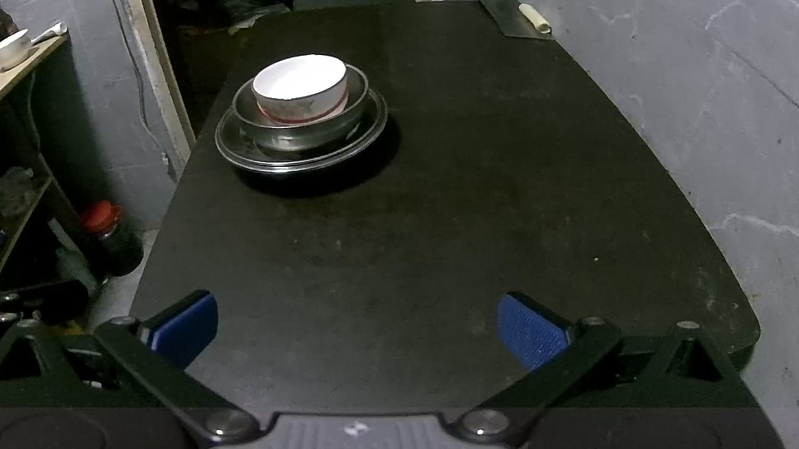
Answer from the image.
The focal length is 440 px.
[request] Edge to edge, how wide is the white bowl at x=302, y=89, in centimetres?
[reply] 8.5 cm wide.
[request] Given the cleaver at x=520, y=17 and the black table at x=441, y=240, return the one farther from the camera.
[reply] The cleaver is deeper.
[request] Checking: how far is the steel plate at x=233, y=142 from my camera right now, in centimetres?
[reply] Depth: 39.6 cm.
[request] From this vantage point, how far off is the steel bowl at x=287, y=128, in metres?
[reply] I'd estimate 0.360 m.
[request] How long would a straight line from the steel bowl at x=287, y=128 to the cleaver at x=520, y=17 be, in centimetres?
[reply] My estimate is 50.4 cm.
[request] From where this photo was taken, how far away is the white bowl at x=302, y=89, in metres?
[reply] Looks like 0.372 m.
